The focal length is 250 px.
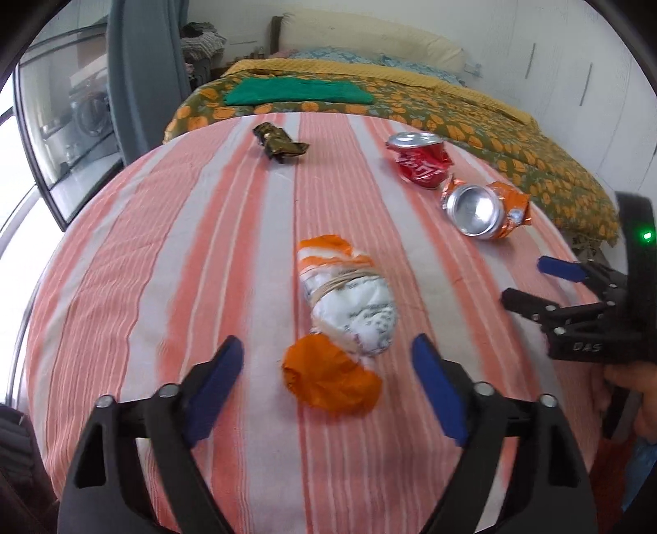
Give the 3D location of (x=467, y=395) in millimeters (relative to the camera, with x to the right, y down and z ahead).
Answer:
(46, 39, 66)

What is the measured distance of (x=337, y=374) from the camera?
0.343 ft

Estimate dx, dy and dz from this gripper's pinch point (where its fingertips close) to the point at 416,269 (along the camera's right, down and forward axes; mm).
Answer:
(66, -39, 49)

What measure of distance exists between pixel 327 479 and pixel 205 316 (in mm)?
115

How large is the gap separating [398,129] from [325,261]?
389 mm

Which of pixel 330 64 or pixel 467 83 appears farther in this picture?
pixel 467 83

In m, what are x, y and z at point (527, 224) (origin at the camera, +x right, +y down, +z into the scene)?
(0.195, -0.050, 0.185)

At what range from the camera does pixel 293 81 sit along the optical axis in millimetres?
571

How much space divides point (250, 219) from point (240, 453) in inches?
6.69

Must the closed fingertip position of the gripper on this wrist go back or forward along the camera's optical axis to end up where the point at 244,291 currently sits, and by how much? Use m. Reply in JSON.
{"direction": "forward", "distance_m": 0.024}

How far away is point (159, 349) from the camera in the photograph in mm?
122

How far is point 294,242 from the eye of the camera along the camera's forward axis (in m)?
0.19

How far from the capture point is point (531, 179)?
1.584ft

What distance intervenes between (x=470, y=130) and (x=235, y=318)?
66.5 cm

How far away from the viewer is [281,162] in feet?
0.86

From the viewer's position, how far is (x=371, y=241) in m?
0.19

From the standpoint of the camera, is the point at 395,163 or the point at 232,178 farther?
the point at 395,163

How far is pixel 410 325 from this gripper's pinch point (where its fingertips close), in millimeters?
55

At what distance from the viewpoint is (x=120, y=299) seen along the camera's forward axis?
13.8 cm

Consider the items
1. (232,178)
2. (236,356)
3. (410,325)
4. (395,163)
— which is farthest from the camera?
(395,163)

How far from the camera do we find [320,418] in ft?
0.36

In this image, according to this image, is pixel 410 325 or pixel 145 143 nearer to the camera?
pixel 410 325

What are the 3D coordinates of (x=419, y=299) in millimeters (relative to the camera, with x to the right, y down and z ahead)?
(62, 16, 162)

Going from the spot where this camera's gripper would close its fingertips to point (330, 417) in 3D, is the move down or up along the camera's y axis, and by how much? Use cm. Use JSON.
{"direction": "down", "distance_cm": 3.6}

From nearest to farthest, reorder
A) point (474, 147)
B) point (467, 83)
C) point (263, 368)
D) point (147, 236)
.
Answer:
point (263, 368)
point (147, 236)
point (474, 147)
point (467, 83)

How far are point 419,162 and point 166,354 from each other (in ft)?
0.97

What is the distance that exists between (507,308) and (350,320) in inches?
5.50
